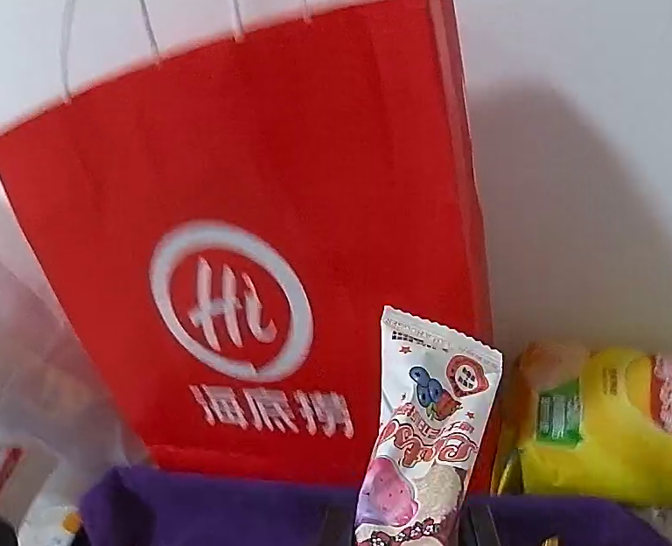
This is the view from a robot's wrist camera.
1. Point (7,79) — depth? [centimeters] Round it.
approx. 35 centimeters
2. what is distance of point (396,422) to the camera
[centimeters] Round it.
approx. 11 centimeters
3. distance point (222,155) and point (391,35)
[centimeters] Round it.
approx. 8 centimeters
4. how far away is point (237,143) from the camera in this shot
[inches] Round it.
approx. 8 inches
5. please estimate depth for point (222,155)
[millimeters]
approx. 204 millimeters
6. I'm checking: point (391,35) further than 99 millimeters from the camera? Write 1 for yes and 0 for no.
1
